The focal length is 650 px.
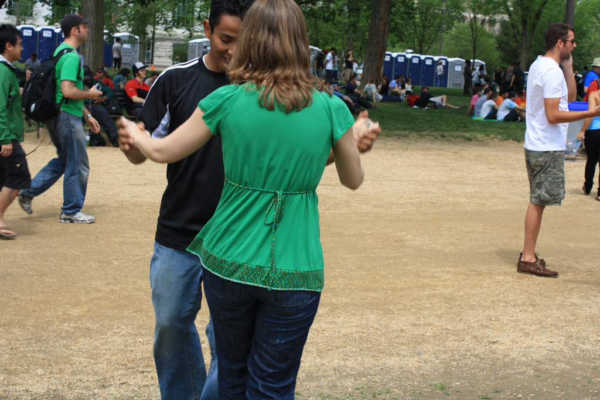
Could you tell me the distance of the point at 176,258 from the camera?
8.98ft

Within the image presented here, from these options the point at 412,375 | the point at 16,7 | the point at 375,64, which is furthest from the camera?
the point at 16,7

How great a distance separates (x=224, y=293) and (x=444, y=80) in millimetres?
46810

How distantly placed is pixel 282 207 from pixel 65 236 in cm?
486

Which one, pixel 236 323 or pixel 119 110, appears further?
pixel 119 110

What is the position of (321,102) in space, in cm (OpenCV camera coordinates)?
(7, -32, 213)

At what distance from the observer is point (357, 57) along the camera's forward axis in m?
57.3

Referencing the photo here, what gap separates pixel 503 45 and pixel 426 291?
188ft

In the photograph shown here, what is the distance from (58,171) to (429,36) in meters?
54.0

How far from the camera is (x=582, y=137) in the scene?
8.48 metres

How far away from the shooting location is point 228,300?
7.25ft

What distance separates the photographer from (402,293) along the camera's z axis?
5.10m

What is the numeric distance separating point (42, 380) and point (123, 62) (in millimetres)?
47328

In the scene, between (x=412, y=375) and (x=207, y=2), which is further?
(x=207, y=2)

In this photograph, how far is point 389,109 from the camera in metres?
23.3

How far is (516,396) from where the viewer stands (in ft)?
11.4

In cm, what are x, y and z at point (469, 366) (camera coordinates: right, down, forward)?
(100, 98, 383)

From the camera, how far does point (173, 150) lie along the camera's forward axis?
2219 mm

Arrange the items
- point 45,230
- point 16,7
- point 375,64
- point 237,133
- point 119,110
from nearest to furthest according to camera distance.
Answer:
point 237,133
point 45,230
point 119,110
point 375,64
point 16,7

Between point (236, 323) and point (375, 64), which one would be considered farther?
point (375, 64)

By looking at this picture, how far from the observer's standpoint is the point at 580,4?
167 ft

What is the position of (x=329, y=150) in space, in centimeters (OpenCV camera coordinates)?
(10, -17, 220)

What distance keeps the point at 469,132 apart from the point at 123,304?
13869 millimetres
